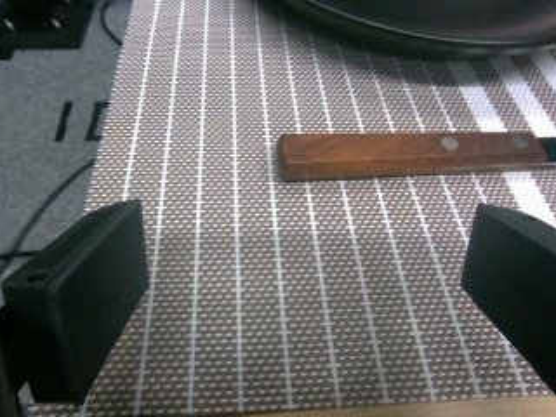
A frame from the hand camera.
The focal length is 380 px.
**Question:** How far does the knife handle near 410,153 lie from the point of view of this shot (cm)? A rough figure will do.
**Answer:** 14 centimetres

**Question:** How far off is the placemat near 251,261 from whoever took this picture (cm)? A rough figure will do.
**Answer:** 12 centimetres

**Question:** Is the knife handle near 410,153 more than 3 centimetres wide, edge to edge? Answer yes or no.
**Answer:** no

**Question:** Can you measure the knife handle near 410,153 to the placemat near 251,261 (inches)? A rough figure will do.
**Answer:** 3 inches

